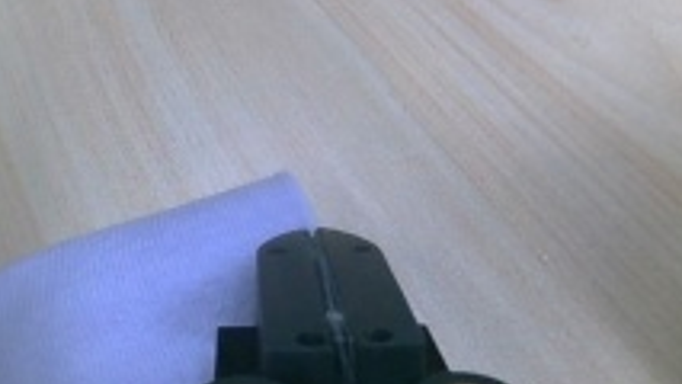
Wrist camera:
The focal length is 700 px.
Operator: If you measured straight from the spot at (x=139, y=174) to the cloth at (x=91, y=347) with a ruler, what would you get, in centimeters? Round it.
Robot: 7 centimeters.
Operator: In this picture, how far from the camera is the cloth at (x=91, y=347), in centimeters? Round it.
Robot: 9 centimeters.
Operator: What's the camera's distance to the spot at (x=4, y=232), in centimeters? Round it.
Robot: 14 centimeters.
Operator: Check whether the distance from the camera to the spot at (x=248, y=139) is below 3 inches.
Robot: No.
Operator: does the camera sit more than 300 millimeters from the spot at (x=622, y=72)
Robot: No.
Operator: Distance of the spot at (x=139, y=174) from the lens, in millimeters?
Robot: 147 millimeters.
